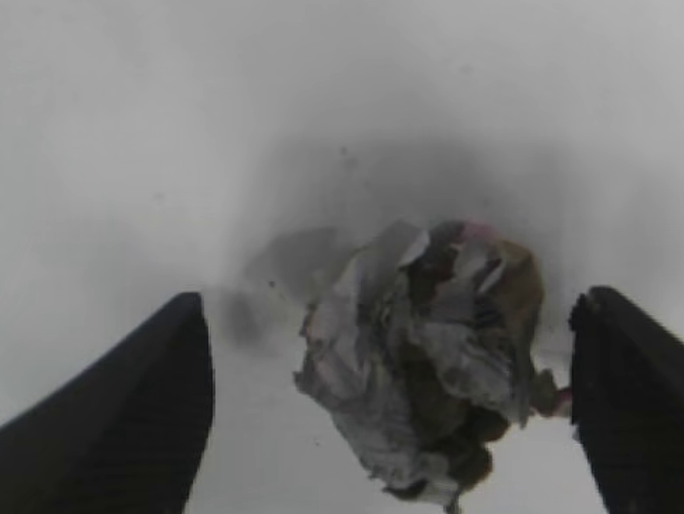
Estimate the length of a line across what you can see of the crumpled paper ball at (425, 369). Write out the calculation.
Physical size ≈ 4.3 cm
Edges: (350, 447), (535, 257)
Size in pixels = √((535 − 350)² + (447 − 257)²) = 265 px
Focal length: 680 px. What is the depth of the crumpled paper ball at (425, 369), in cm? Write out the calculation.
Distance = focal length × physical size / size in pixels = 680 × 4.3 / 265 = 11.0 cm
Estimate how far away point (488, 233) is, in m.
0.13
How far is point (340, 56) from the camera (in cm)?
11.8
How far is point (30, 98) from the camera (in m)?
0.12
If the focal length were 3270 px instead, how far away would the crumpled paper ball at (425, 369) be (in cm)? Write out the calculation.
Distance = focal length × physical size / size in pixels = 3270 × 4.3 / 265 = 53.1 cm
